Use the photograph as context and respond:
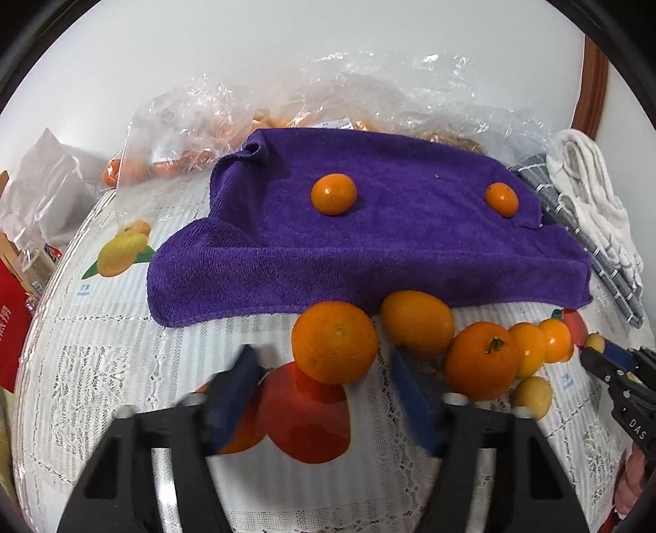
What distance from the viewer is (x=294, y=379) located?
0.383 ft

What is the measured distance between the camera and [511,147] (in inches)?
11.17

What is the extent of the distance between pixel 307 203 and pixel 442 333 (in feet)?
0.471

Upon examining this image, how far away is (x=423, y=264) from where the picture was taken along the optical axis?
0.400 ft

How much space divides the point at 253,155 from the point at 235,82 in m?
0.178

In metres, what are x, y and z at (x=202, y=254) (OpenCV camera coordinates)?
(-0.059, -0.015, 0.112)

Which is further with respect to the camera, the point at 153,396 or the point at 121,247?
the point at 121,247

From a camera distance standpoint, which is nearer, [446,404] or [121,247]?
[446,404]

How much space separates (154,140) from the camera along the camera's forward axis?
205mm

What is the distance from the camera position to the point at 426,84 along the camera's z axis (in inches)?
9.88

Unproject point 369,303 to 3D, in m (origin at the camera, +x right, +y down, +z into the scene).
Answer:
(0.024, 0.010, 0.133)

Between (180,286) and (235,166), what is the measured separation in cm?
11.1

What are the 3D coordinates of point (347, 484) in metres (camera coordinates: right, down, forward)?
(0.010, 0.088, 0.085)

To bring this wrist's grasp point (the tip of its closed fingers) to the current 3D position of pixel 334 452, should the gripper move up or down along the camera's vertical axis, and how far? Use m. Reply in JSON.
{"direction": "down", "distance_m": 0.041}

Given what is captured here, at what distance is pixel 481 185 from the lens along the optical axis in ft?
0.819

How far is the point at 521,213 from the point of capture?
0.714 feet

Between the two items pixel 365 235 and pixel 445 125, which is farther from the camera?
pixel 445 125

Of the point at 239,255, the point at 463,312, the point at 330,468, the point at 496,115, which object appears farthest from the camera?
the point at 496,115

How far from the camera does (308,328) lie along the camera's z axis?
0.346 feet

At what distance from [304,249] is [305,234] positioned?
0.056 meters

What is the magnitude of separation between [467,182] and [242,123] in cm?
27.2

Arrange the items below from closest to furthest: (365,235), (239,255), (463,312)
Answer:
(239,255), (463,312), (365,235)

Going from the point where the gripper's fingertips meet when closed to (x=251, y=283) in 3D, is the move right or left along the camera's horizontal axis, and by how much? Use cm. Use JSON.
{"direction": "left", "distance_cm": 3.6}

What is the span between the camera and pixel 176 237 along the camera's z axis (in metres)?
0.122

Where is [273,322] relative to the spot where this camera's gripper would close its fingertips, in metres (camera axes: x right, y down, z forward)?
(-0.028, -0.014, 0.005)

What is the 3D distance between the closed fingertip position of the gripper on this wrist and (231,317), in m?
0.055

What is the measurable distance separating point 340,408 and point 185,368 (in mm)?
82
